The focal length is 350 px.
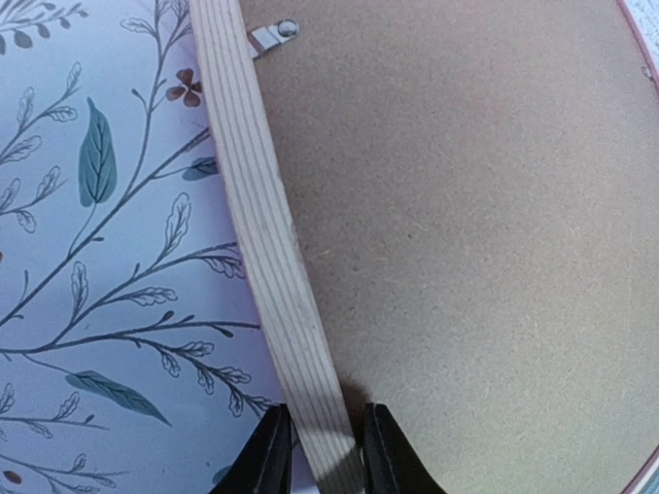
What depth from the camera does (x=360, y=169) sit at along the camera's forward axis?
107mm

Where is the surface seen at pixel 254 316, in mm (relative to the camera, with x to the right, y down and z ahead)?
(-21, 22, 99)

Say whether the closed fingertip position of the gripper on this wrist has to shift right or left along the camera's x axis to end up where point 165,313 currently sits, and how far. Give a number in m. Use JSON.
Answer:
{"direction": "left", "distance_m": 0.047}

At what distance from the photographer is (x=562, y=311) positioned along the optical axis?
11.7 cm

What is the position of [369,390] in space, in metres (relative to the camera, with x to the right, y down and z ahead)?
(0.013, 0.046, 0.102)

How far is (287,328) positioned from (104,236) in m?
0.060

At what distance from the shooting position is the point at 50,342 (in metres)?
0.081

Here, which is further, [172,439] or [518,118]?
[518,118]

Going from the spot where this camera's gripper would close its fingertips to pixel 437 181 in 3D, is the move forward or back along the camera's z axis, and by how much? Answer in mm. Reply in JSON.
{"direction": "forward", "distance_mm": 18}

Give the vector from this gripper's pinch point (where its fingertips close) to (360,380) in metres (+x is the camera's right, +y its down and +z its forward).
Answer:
(0.010, -0.009, 0.009)

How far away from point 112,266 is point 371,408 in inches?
3.28

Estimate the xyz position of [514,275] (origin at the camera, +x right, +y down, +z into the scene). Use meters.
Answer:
(0.068, 0.012, 0.114)

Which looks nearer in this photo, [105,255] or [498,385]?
[105,255]

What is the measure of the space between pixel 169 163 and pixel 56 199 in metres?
0.039

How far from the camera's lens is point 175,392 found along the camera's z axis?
0.298 ft

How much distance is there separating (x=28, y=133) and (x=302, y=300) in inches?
4.09

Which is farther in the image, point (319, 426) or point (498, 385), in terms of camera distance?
point (498, 385)

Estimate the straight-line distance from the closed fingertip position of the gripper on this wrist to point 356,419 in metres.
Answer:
0.012

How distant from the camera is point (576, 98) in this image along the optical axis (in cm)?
12.9

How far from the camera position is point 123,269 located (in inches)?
3.52

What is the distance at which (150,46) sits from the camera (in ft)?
0.308

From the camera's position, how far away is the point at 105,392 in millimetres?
85

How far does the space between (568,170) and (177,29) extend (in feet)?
0.530

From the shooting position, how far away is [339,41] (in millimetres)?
109

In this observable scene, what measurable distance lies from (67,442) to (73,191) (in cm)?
8.0
